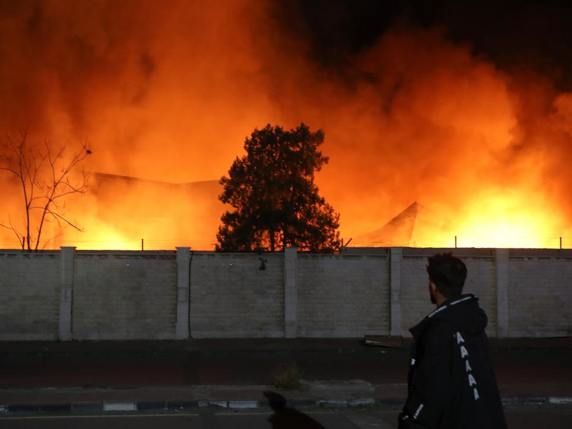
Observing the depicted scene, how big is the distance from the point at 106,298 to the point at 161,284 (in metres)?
1.59

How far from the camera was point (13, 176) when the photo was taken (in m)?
36.7

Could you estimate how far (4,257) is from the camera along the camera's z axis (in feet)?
60.2

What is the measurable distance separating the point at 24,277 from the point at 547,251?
1741cm

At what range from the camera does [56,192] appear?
34.3 meters

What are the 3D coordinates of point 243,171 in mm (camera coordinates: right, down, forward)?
(-1532, -1553, 23837)

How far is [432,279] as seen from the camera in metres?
3.83

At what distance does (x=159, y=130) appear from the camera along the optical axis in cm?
4701

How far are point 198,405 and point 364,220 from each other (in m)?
37.8

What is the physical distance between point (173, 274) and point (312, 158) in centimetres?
742

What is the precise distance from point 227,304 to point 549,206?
2987 centimetres

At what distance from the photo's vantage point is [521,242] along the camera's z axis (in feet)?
131

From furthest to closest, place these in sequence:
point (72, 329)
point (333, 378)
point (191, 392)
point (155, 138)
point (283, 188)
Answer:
point (155, 138), point (283, 188), point (72, 329), point (333, 378), point (191, 392)

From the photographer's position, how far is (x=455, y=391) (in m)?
3.48

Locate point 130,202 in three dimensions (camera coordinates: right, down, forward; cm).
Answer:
(-882, -69, 3705)

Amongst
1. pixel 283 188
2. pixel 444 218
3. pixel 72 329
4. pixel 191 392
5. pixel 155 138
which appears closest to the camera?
pixel 191 392

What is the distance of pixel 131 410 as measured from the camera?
9145 millimetres

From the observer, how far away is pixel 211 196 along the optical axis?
38.7 metres

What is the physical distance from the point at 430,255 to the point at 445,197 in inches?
938

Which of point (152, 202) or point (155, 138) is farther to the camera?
point (155, 138)

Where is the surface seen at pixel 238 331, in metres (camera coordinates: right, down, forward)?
(-1.39, 3.44, 19.20)

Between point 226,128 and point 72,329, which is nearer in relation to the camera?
point 72,329

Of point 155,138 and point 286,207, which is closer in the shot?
point 286,207
